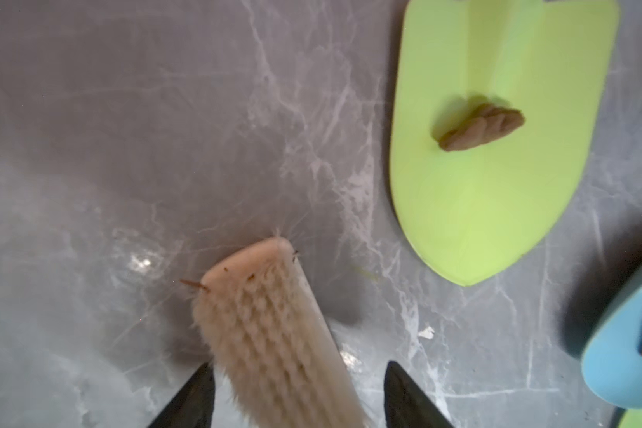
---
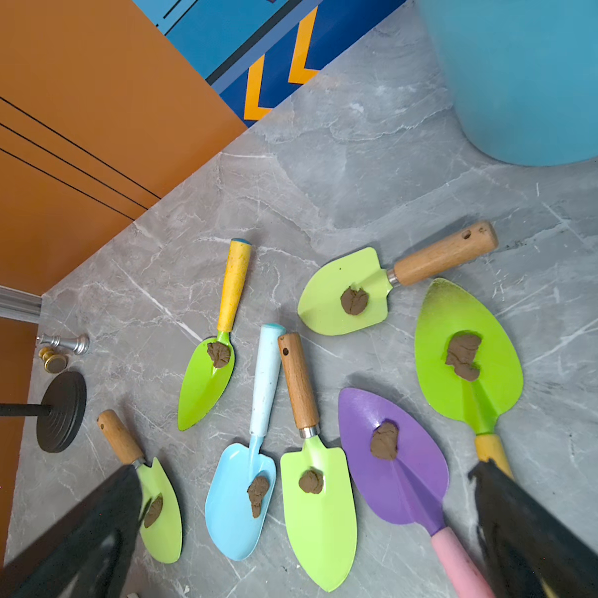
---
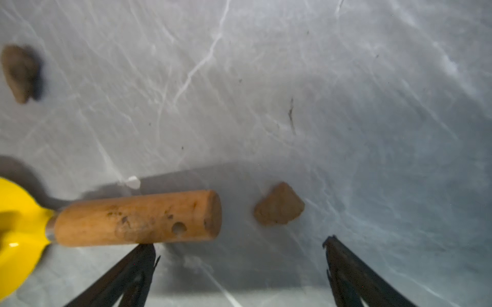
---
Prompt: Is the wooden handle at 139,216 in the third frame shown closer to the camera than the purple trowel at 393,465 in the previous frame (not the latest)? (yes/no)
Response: yes

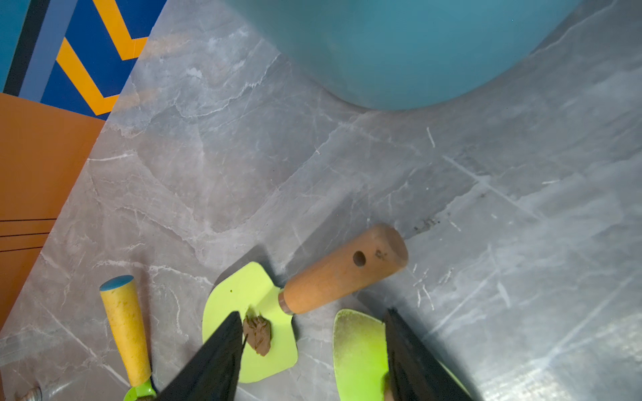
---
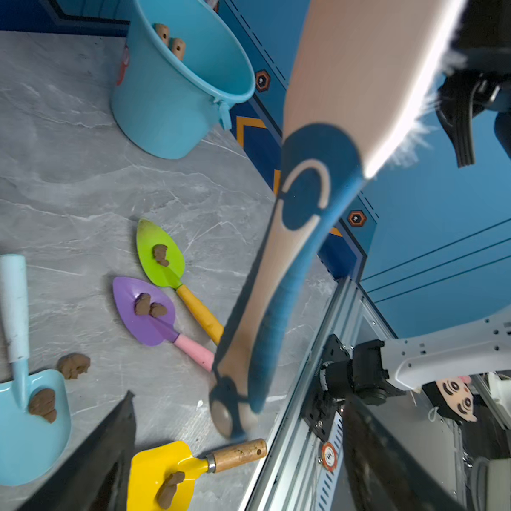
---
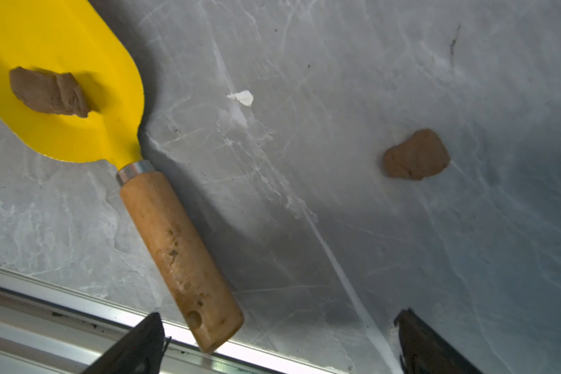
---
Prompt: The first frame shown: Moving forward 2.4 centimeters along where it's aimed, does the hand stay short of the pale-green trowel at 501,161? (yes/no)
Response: yes

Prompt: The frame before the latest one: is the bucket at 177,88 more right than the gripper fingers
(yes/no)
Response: no

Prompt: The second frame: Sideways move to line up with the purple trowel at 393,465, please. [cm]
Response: 6.7 right

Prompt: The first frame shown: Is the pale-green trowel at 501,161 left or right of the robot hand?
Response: right

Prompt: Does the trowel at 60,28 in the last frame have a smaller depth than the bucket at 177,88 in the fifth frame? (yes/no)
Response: yes

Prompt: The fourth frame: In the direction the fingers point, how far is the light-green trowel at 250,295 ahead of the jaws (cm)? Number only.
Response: 6.0

